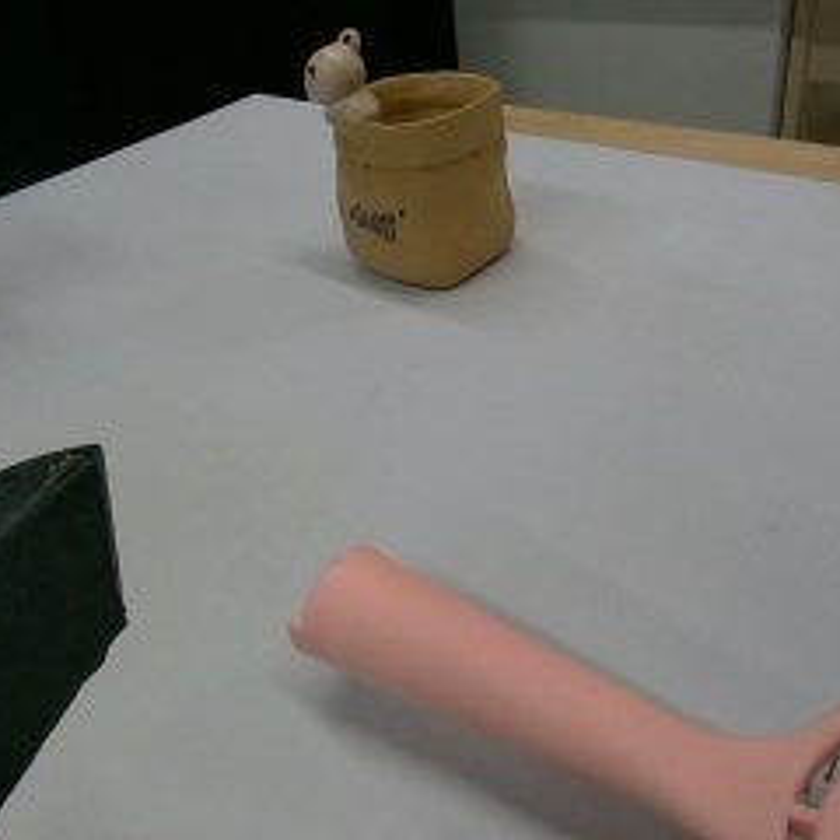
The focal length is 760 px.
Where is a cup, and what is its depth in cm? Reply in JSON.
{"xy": [425, 173], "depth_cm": 31.5}
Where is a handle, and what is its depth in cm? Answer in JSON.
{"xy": [498, 673], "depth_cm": 16.4}
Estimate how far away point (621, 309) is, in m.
0.311
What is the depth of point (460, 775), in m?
0.173
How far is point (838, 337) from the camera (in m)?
0.272
